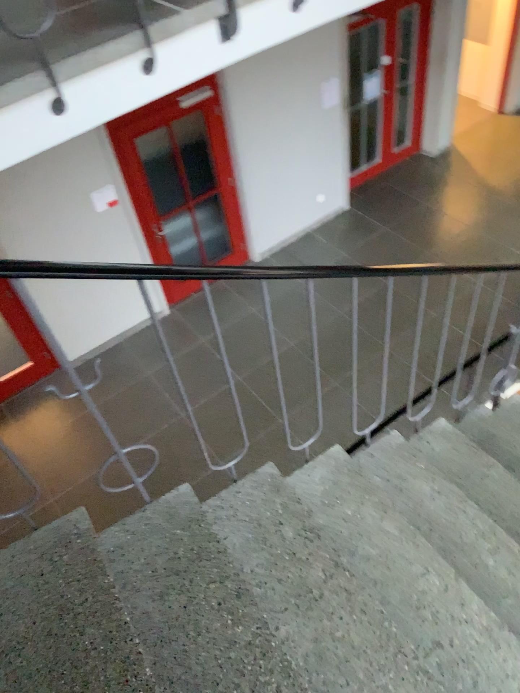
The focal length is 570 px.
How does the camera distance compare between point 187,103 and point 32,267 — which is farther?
point 187,103

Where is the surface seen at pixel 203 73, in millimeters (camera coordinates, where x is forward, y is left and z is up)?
(1787, 173, 830)

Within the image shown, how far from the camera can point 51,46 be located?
1539 mm

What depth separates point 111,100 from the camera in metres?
1.65

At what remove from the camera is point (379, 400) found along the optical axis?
6.80 ft

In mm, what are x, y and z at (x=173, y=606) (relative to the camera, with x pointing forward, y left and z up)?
(1500, 223, -699)

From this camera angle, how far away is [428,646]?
1628 millimetres

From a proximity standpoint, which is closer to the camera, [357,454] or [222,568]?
[222,568]

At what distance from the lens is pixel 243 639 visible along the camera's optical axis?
4.78 ft

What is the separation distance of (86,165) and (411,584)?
428cm

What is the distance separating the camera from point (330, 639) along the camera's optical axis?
156 centimetres

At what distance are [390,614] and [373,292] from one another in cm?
95

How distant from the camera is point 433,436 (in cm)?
249

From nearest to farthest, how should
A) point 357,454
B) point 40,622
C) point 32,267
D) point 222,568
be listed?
point 32,267
point 40,622
point 222,568
point 357,454

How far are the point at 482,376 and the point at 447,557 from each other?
0.97 m

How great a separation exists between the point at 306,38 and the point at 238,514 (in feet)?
5.19

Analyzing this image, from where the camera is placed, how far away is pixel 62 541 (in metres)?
1.50

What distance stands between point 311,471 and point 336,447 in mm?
133

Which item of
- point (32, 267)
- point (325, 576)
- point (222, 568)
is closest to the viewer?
point (32, 267)

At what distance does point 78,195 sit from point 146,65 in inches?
141

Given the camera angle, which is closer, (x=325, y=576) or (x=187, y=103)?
(x=325, y=576)

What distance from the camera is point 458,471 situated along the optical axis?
7.72 ft

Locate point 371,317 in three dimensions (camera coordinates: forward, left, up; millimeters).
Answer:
(1800, -353, 71)
